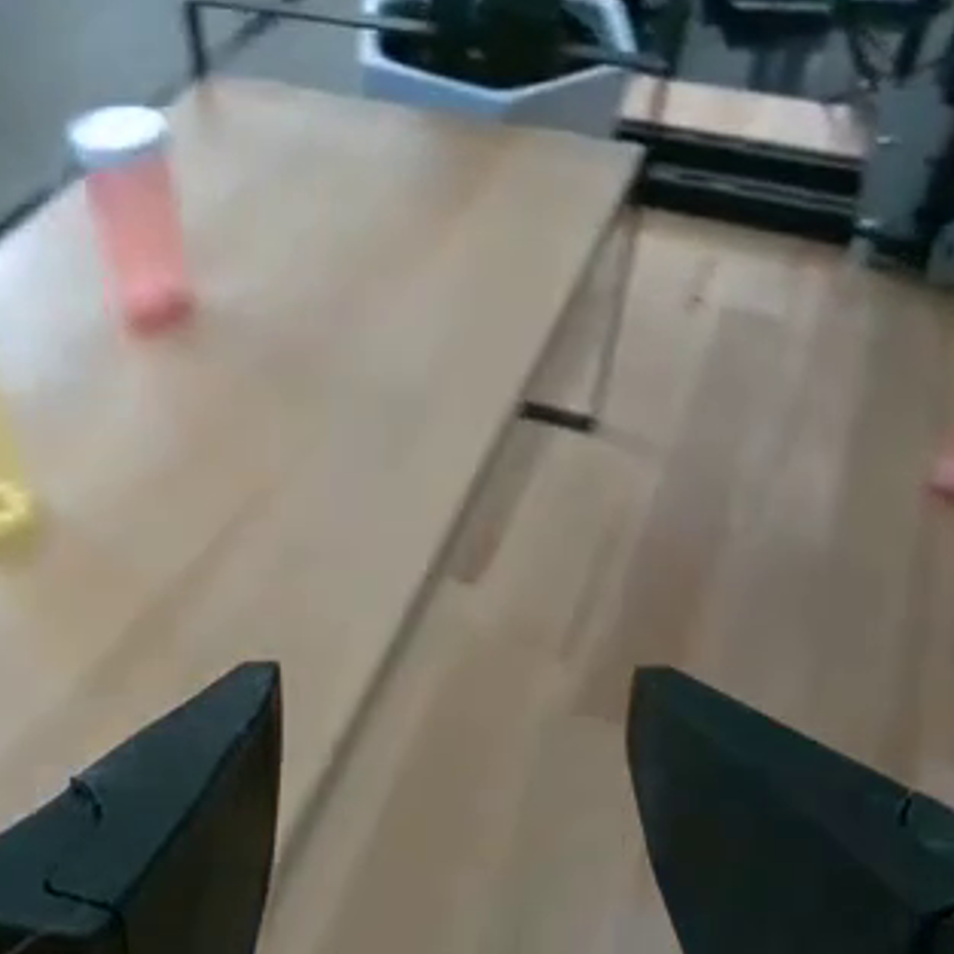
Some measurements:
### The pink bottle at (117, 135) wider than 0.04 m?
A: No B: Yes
A

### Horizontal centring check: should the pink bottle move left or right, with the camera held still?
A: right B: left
A

